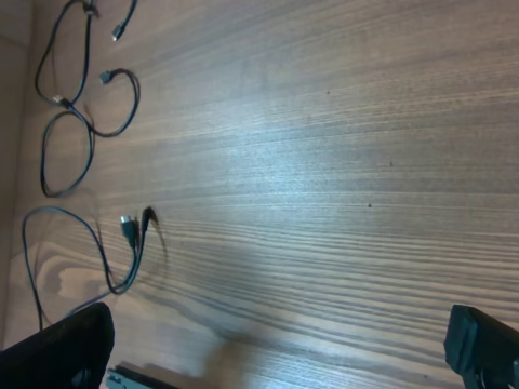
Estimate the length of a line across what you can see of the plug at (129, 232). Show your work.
Real size ≈ 4.5 cm
Opposite edges: (129, 217), (129, 245)
Apparent size = 245 - 217 = 28 px
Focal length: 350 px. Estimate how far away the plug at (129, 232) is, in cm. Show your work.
Depth = focal length · real size / apparent size = 350 · 4.5 / 28 = 56.2 cm
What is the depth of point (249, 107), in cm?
46.3
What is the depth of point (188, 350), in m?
0.481
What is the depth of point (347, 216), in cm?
38.2
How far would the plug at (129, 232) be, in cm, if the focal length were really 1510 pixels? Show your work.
Depth = focal length · real size / apparent size = 1510 · 4.5 / 28 = 242.7 cm
